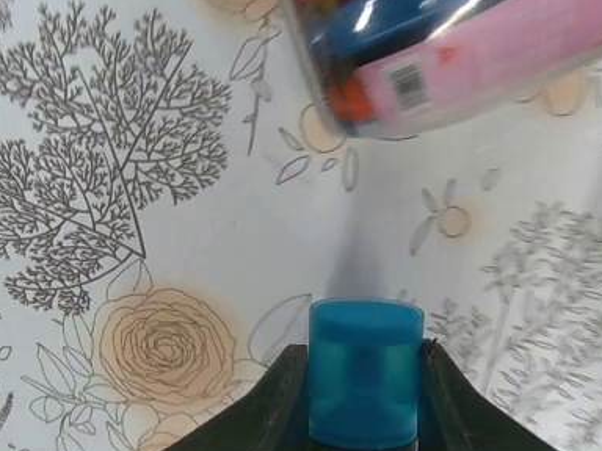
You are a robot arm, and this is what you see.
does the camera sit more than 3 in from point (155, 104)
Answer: Yes
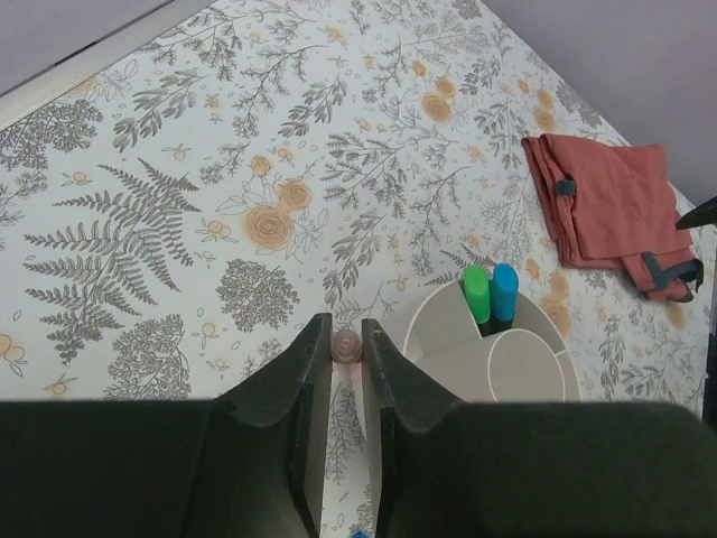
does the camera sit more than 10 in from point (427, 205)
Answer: Yes
